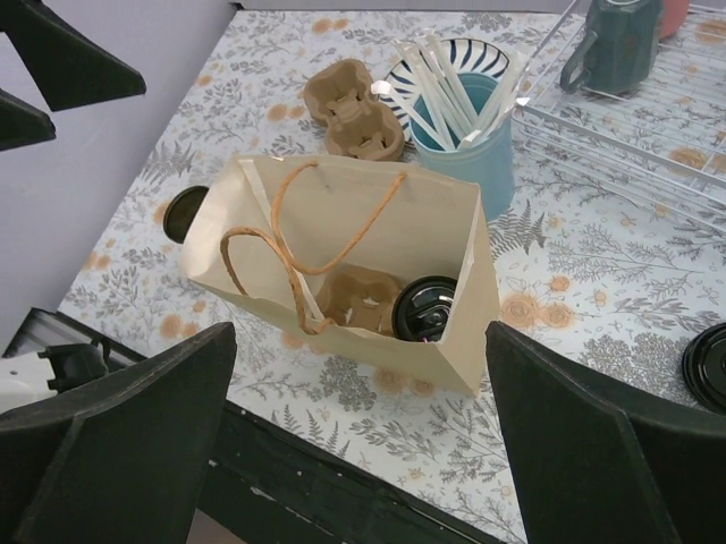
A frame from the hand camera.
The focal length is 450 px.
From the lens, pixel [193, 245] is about 363 mm away.
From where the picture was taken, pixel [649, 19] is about 477 mm away.
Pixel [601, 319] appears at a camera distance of 486 mm.
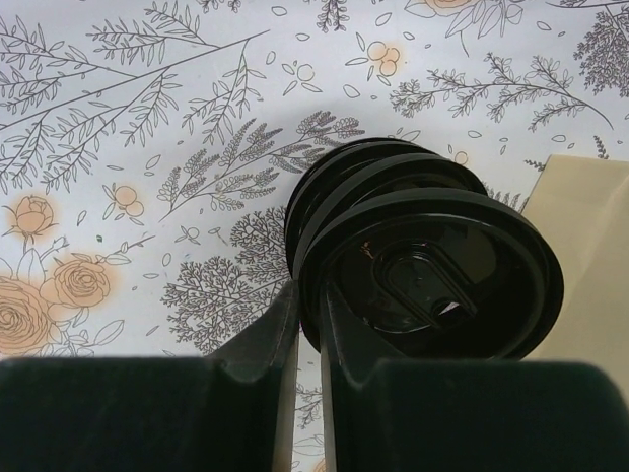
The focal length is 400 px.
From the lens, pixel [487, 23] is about 199 mm away.
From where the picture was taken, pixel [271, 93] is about 192 mm away.
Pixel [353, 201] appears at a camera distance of 141 mm.
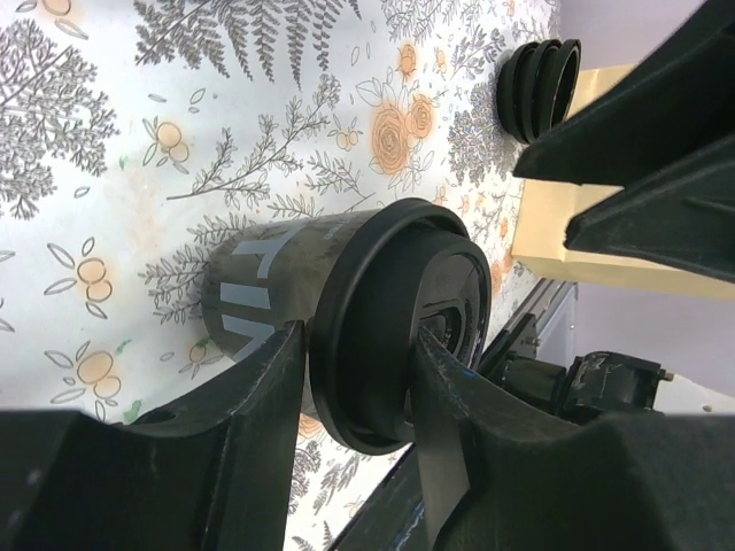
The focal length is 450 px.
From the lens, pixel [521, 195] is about 490 mm away.
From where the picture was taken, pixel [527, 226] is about 482 mm away.
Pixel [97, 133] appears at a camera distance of 160 mm.
